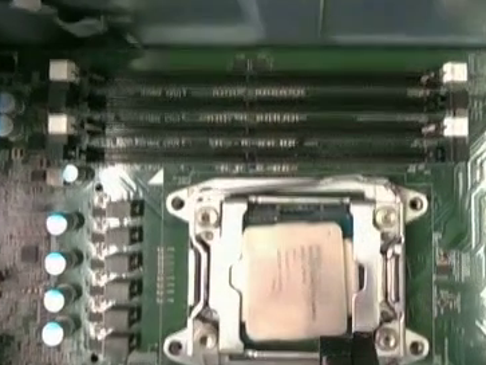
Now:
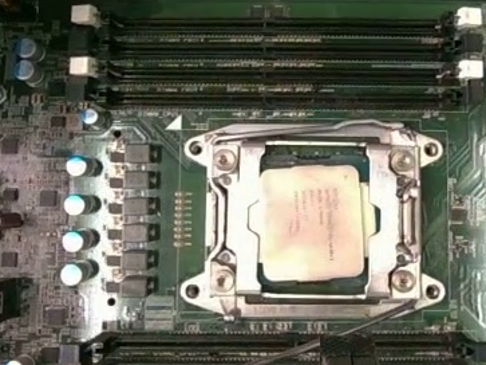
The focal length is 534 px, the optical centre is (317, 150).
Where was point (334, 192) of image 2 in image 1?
[317, 250]
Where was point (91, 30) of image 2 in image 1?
[70, 86]
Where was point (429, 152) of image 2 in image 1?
[414, 206]
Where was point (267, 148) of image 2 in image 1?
[249, 204]
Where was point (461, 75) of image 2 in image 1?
[446, 132]
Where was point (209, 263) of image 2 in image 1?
[191, 321]
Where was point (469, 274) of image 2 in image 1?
[453, 330]
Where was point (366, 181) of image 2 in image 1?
[349, 238]
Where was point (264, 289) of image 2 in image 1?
[247, 347]
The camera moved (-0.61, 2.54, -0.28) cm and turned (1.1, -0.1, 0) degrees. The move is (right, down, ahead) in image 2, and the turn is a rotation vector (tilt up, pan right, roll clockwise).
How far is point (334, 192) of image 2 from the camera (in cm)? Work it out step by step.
Same point in image 1: (317, 250)
Lens distortion: small
With the camera's turn undone = (317, 250) rotated by (-1.1, 0.1, 0) degrees = (318, 261)
Parallax in y = 261 - 192 = 69 px
Pixels from centre = 261 - 150 = 111 px
Depth = (focal length × move down - pixels from centre × move ahead) / parallax = (534 × 2.54 - 111 × (-0.28)) / 69 = (1356.36 - (-31.08)) / 69 = 1387.44 / 69 = 20.1 cm
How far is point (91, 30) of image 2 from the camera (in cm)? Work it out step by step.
Same point in image 1: (70, 86)
Lens distortion: small
With the camera's turn undone = (70, 86) rotated by (-1.1, 0.1, 0) degrees = (72, 96)
Parallax in y = 96 - 30 = 66 px
Pixels from centre = 96 - 150 = -54 px
Depth = (focal length × move down - pixels from centre × move ahead) / parallax = (534 × 2.54 - (-54) × (-0.28)) / 66 = (1356.36 - 15.12) / 66 = 1341.24 / 66 = 20.3 cm
